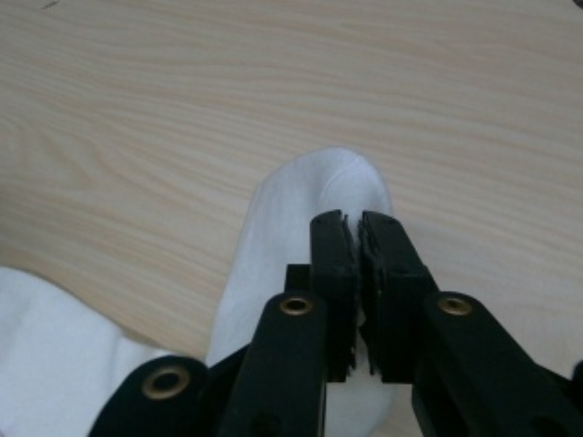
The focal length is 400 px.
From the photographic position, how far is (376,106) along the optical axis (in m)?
0.245

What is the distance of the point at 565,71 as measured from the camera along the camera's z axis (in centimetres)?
23.7

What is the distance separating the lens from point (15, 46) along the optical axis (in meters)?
0.341

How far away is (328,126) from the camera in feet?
0.794

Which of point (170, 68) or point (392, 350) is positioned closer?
point (392, 350)

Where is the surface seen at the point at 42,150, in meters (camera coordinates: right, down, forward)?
(-0.164, -0.045, 0.270)

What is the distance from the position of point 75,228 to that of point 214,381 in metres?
0.205

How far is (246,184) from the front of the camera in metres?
0.229

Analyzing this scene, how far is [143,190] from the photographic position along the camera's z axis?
0.784ft

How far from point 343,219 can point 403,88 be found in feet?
0.592

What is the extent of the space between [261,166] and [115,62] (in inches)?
6.44

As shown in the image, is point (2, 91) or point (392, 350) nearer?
point (392, 350)

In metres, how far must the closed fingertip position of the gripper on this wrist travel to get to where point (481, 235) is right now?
0.111

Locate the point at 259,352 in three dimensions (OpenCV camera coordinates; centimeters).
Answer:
(-0.5, 2.0, 6.0)

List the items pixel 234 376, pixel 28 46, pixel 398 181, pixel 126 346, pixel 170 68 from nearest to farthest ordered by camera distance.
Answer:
1. pixel 234 376
2. pixel 126 346
3. pixel 398 181
4. pixel 170 68
5. pixel 28 46

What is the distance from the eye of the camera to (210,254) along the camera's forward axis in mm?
209

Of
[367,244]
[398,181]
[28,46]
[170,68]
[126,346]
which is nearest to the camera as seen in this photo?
[367,244]

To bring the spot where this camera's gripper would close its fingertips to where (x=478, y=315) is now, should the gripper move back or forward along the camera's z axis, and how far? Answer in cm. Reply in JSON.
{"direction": "back", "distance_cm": 4.5}

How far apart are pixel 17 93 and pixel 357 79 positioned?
0.831ft

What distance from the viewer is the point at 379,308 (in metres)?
0.076

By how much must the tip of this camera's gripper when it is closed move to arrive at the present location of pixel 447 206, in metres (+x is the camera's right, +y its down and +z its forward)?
(0.065, -0.015, 0.090)

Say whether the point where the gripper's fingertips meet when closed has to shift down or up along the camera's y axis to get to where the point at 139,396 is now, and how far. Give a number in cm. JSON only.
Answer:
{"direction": "down", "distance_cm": 1.6}

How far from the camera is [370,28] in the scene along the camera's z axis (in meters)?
0.285

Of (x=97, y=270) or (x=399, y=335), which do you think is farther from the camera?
(x=97, y=270)

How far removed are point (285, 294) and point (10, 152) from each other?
27.9 centimetres

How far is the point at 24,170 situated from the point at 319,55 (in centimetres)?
20.9

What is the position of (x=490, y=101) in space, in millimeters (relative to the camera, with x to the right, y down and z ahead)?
(122, -72, 233)
